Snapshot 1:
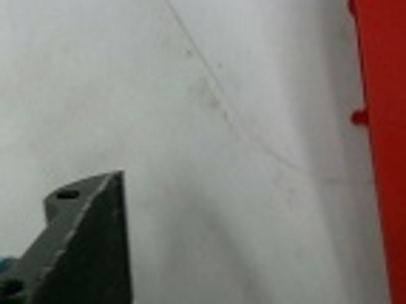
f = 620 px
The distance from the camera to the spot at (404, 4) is 10.1 centimetres.
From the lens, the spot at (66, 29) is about 11.8 centimetres away.
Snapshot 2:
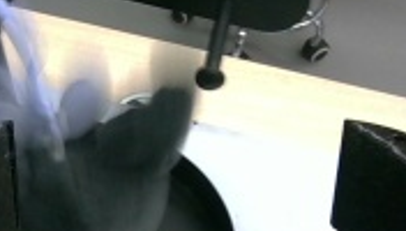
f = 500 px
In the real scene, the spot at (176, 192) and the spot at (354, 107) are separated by 17.8 centimetres, point to point.
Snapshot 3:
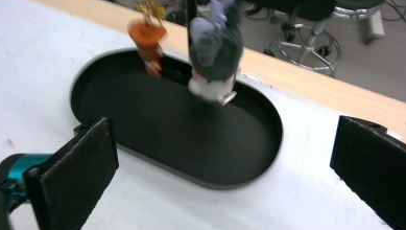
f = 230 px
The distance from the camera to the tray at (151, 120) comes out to 32.2 centimetres.
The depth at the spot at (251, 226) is 26.0 centimetres.
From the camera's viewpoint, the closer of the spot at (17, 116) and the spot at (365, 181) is the spot at (365, 181).
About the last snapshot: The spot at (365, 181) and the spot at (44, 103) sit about 38.5 centimetres from each other.
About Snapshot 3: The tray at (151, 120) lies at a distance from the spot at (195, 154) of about 8.1 centimetres.
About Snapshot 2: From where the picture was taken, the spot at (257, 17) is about 17.4 centimetres away.
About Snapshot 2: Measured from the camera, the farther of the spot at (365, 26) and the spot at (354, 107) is the spot at (365, 26).
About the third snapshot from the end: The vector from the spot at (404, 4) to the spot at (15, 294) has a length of 7.5 centimetres.
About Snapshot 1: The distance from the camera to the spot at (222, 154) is 11.1 centimetres.
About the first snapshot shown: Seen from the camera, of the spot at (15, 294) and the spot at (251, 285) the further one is the spot at (251, 285).
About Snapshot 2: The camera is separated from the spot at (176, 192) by 32.2 centimetres.
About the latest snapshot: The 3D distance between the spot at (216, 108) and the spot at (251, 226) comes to 16.1 centimetres.
